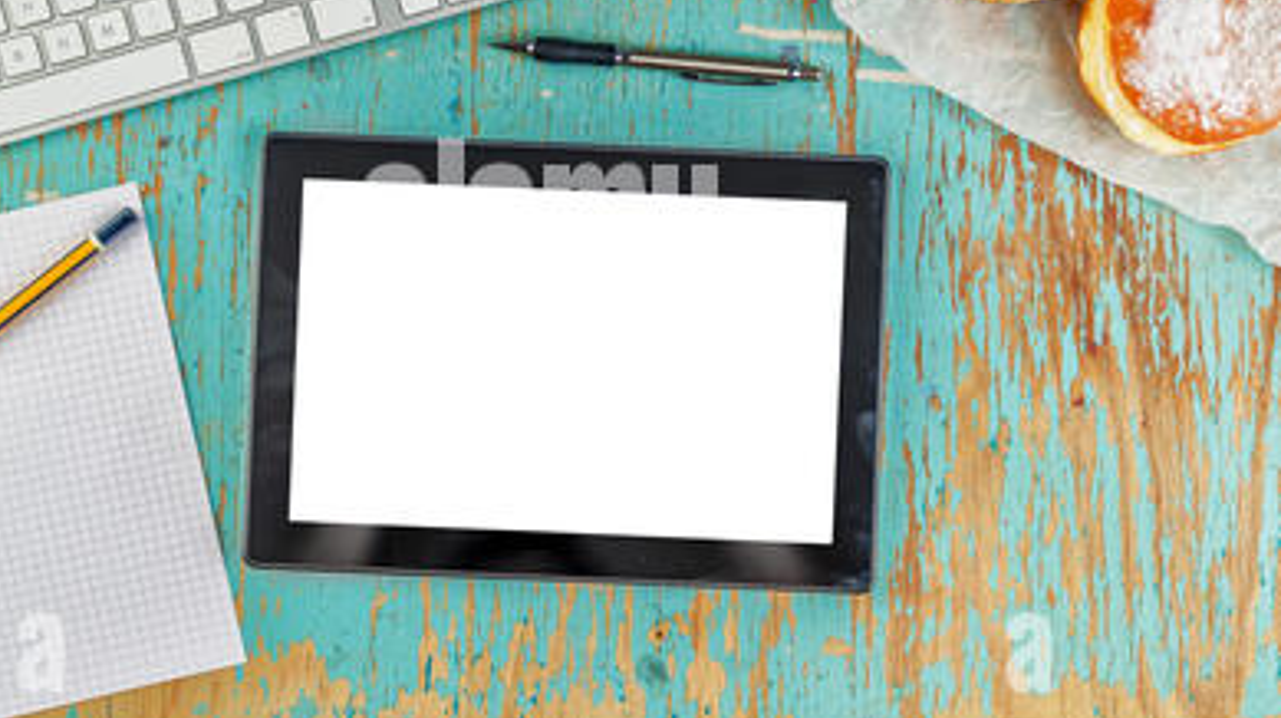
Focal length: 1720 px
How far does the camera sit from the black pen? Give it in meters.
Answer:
0.689 metres
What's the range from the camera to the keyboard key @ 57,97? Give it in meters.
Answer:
0.679 metres
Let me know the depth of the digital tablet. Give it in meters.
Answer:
0.668 metres
